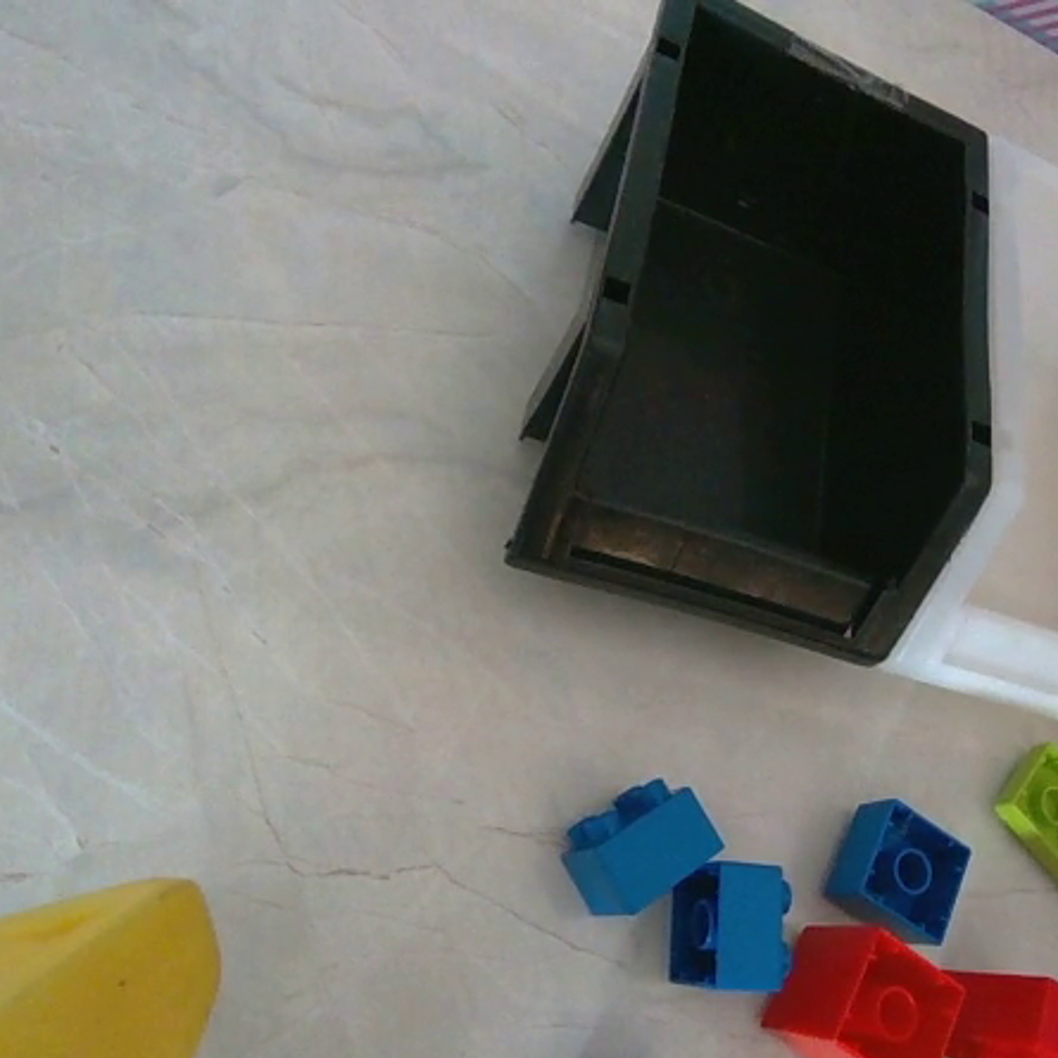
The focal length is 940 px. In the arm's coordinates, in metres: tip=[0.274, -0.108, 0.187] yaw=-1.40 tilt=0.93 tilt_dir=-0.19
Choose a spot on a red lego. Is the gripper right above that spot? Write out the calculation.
Red lego: pixel (861, 1009)
Where the gripper would land: (388, 951)
Error right in the picture ≈ 0.114 m
Error up in the picture ≈ -0.015 m
Picture right, in the arm's axes = (cos(yaw), sin(yaw)) = (cos(-1.40), sin(-1.40)) = (0.170, -0.985)
Picture up, in the arm's axes = (-sin(yaw), cos(yaw)) = (0.985, 0.170)
Move = error right × picture right + error up × picture up = 0.114 × (0.170, -0.985) + (-0.015) × (0.985, 0.170) = (0.005, -0.115) m
Goal = tip + move = (0.274, -0.108) + (0.005, -0.115) = (0.279, -0.223) m
Length of the move = √(0.005² + (-0.115)²) = 0.115 m
Lined up (within 0.02 m)? 0.115 ≥ 0.02, so no
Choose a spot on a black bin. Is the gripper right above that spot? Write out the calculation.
Black bin: pixel (761, 410)
Where the gripper would land: (388, 951)
Error right in the picture ≈ 0.110 m
Error up in the picture ≈ 0.181 m
Picture right, in the arm's axes = (cos(yaw), sin(yaw)) = (cos(-1.40), sin(-1.40)) = (0.170, -0.985)
Picture up, in the arm's axes = (-sin(yaw), cos(yaw)) = (0.985, 0.170)
Move = error right × picture right + error up × picture up = 0.110 × (0.170, -0.985) + 0.181 × (0.985, 0.170) = (0.197, -0.078) m
Goal = tip + move = (0.274, -0.108) + (0.197, -0.078) = (0.471, -0.186) m
Length of the move = √(0.197² + (-0.078)²) = 0.212 m
Lined up (within 0.02 m)? 0.212 ≥ 0.02, so no
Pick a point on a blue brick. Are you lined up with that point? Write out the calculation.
Blue brick: pixel (899, 868)
Where the gripper would land: (388, 951)
Error right in the picture ≈ 0.148 m
Error up in the picture ≈ 0.023 m
Picture right, in the arm's axes = (cos(yaw), sin(yaw)) = (cos(-1.40), sin(-1.40)) = (0.170, -0.985)
Picture up, in the arm's axes = (-sin(yaw), cos(yaw)) = (0.985, 0.170)
Move = error right × picture right + error up × picture up = 0.148 × (0.170, -0.985) + 0.023 × (0.985, 0.170) = (0.048, -0.142) m
Goal = tip + move = (0.274, -0.108) + (0.048, -0.142) = (0.322, -0.250) m
Length of the move = √(0.048² + (-0.142)²) = 0.150 m
Lined up (within 0.02 m)? 0.150 ≥ 0.02, so no
